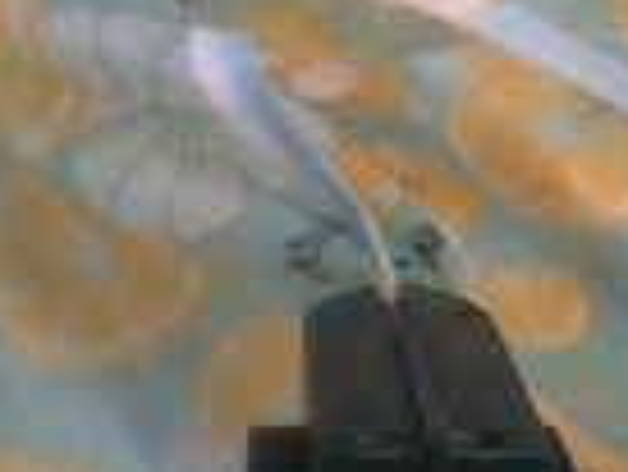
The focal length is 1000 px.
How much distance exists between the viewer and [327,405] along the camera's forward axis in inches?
3.47

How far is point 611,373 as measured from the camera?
18.3cm

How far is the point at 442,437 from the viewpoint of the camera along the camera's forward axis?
0.268 feet

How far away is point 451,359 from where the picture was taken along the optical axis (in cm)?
9.7

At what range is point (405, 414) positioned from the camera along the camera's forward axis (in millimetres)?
87

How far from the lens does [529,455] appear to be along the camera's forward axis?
7.9 centimetres

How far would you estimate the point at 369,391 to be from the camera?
9.1cm
